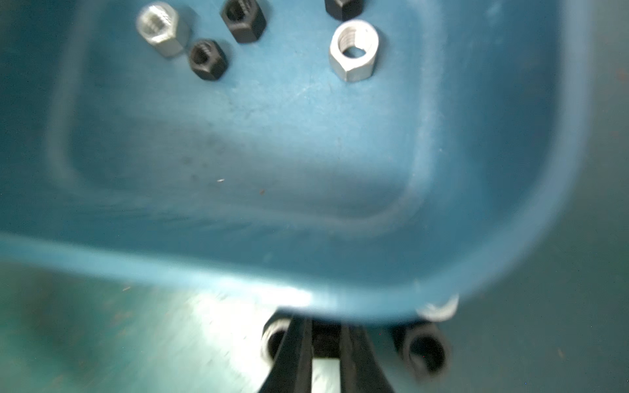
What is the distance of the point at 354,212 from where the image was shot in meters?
0.115

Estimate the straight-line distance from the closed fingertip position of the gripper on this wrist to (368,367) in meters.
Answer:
0.037

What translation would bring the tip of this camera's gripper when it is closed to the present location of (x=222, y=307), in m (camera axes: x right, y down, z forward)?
(-0.053, 0.008, 0.024)

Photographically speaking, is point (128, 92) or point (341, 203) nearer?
point (341, 203)

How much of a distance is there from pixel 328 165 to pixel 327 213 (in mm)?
24

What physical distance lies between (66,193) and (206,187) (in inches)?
3.58

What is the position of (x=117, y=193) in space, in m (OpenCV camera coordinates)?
(-0.121, 0.001, 0.131)

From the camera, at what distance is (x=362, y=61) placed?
113 mm

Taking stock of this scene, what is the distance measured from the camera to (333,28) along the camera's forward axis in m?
0.130

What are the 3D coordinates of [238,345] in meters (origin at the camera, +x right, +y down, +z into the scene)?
(-0.043, 0.075, 0.115)

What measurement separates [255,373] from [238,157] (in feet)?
0.351

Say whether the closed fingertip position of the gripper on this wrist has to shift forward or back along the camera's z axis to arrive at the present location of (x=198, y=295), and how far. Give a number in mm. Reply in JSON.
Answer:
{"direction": "forward", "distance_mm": 26}

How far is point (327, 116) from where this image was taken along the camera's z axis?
124 millimetres

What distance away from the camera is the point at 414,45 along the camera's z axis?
123 mm

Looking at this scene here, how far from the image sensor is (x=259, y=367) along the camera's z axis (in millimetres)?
113

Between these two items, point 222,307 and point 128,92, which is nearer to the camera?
point 222,307

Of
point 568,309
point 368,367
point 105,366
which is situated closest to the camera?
point 368,367

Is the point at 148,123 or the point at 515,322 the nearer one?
the point at 515,322

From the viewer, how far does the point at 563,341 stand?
0.100 meters

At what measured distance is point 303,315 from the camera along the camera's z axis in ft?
0.274

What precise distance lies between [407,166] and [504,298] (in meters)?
0.074

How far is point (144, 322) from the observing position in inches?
4.82

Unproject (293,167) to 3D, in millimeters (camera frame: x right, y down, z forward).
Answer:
(-14, -13, 121)

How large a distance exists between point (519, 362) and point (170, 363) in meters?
0.172

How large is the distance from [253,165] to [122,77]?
0.106 metres

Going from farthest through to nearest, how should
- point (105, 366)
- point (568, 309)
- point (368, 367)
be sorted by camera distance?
point (105, 366) → point (568, 309) → point (368, 367)

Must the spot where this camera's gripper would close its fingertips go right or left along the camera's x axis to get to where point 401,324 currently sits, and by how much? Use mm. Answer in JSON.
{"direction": "right", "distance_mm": 38}
